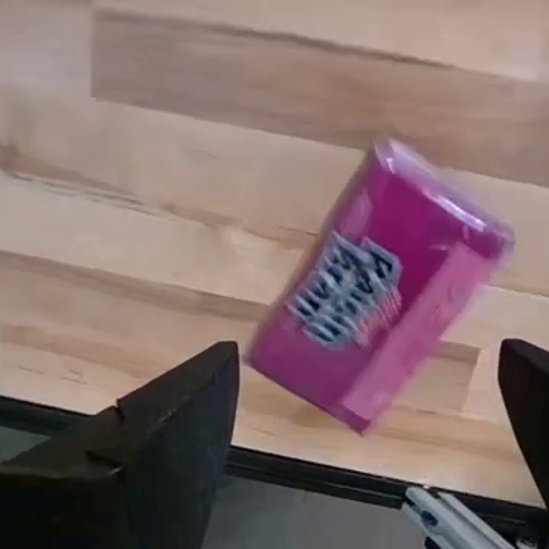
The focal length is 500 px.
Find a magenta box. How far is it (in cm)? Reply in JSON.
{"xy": [407, 250], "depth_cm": 12.5}
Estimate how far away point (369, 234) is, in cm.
12.5
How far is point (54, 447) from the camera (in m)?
0.061
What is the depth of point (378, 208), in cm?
12.3
